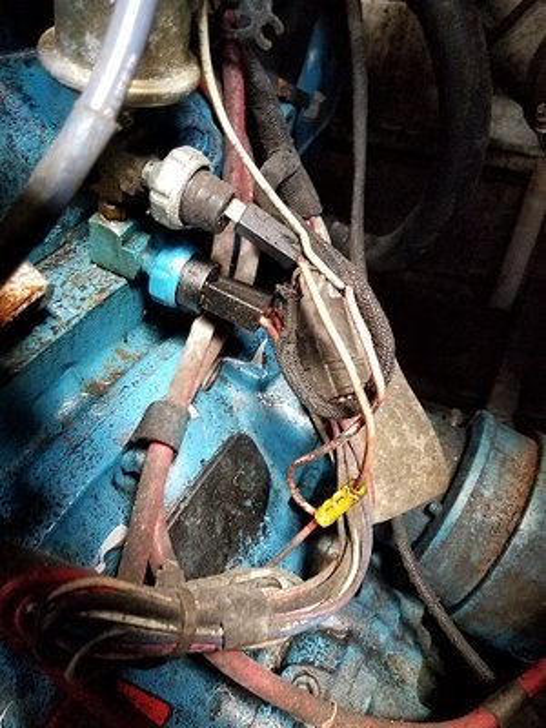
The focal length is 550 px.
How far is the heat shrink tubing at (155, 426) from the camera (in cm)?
26.2
